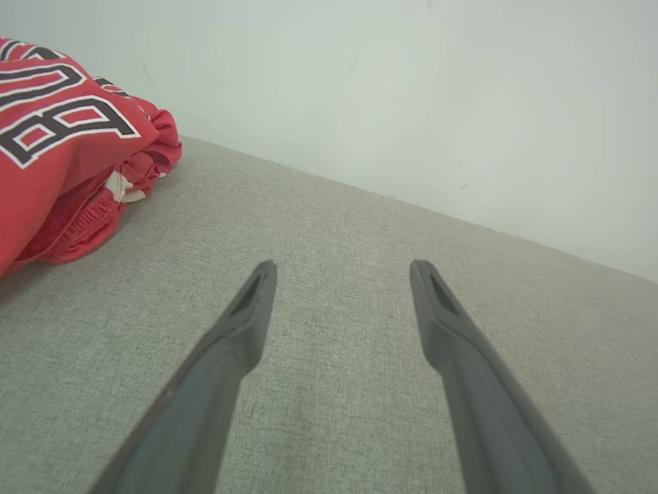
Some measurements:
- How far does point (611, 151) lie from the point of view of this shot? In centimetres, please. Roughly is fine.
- It's roughly 57 centimetres from the lens.
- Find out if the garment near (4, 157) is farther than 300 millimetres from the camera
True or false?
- false
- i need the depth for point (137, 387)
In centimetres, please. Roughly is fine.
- I'd estimate 18 centimetres.
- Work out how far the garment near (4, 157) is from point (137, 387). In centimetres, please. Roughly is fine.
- Around 14 centimetres.
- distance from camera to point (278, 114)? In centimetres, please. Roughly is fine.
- The camera is 59 centimetres from point (278, 114).
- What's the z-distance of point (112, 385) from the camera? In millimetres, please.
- 174 millimetres, roughly.
